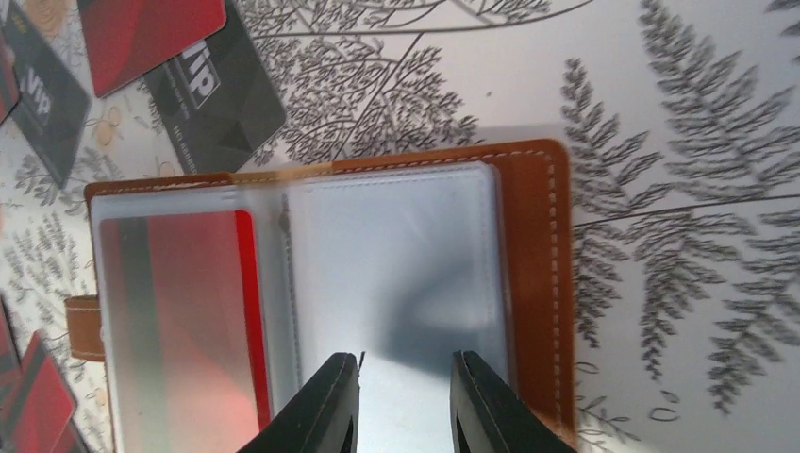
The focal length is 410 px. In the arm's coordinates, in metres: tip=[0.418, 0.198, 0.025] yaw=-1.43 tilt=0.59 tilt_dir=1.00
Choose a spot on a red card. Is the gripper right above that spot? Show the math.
Red card: at (140, 32)
Going straight down, the gripper lands at: (421, 365)
Offset right in the picture ≈ -0.119 m
Offset up in the picture ≈ 0.106 m
Picture right, in the arm's axes = (cos(yaw), sin(yaw)) = (cos(-1.43), sin(-1.43)) = (0.140, -0.990)
Picture up, in the arm's axes = (-sin(yaw), cos(yaw)) = (0.990, 0.140)
Move = offset right × picture right + offset up × picture up = -0.119 × (0.140, -0.990) + 0.106 × (0.990, 0.140) = (0.088, 0.133) m
Target = tip + move = (0.418, 0.198) + (0.088, 0.133) = (0.506, 0.331) m
Distance to move = √(0.088² + 0.133²) = 0.159 m
Lined up (within 0.02 m)? 0.159 ≥ 0.02, so no
